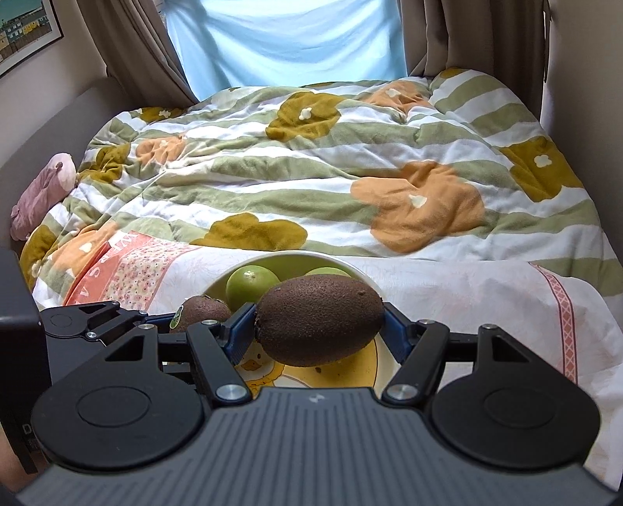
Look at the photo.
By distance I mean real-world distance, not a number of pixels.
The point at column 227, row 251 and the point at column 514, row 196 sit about 57.3 centimeters from each other.
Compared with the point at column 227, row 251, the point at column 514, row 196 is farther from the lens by 13.7 centimeters.
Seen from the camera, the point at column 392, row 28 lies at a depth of 100.8 centimeters.
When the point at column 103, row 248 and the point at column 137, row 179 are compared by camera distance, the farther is the point at column 137, row 179.
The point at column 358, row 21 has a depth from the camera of 102.3 centimeters.
